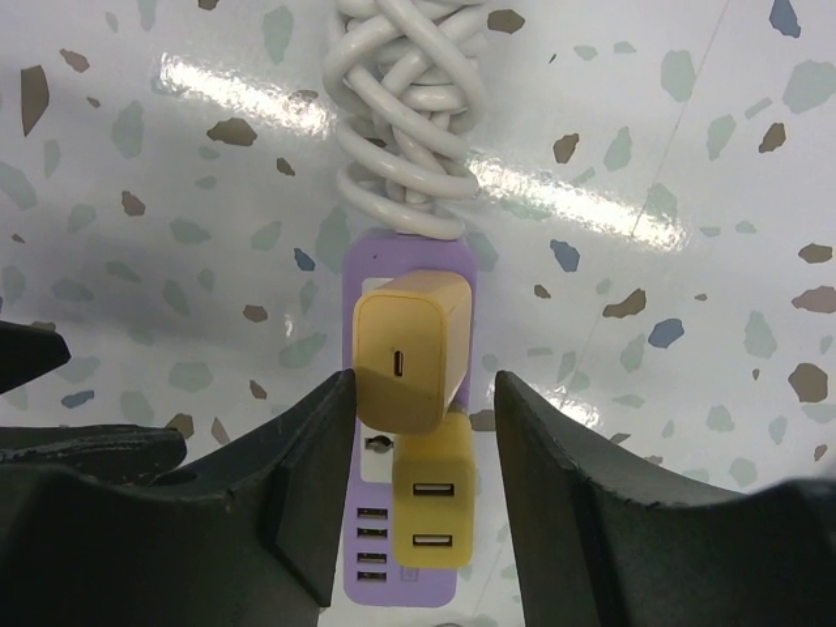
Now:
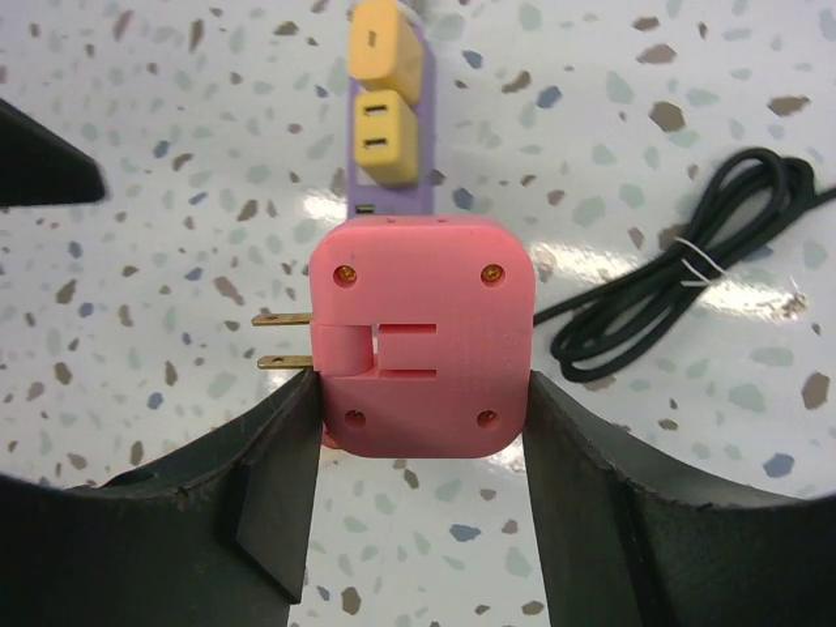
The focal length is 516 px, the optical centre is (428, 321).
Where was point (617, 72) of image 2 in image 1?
[763, 315]
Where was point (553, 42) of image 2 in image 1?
[687, 254]
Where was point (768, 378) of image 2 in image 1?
out of view
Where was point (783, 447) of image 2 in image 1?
out of view
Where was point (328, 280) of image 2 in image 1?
moved
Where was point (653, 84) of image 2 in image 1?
[804, 339]
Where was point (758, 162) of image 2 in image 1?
out of view
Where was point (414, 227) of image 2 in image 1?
moved
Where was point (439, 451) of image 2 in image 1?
moved
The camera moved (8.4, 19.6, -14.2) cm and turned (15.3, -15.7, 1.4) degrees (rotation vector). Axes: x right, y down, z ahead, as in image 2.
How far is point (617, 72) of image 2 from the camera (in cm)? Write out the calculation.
Match in image 1: (763, 315)
Lens distortion: small
With the camera's turn undone = (763, 315) rotated by (-15.3, 15.7, -1.4) degrees = (1037, 462)
Parallax in x = 1037 - 617 = 420 px
Pixels from centre = 1037 - 428 = 609 px
Depth = (focal length · move right - pixels from centre · move ahead) / parallax = (516 · 8.4 - 609 · (-14.2)) / 420 = (4334.4 - (-8647.8)) / 420 = 12982.2 / 420 = 30.9 cm
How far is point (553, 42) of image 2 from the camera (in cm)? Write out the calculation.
Match in image 1: (687, 254)
Lens distortion: small
With the camera's turn undone = (687, 254) rotated by (-15.3, 15.7, -1.4) degrees = (898, 384)
Parallax in x = 898 - 553 = 345 px
Pixels from centre = 898 - 428 = 470 px
Depth = (focal length · move right - pixels from centre · move ahead) / parallax = (516 · 8.4 - 470 · (-14.2)) / 345 = (4334.4 - (-6674)) / 345 = 11008.4 / 345 = 31.9 cm
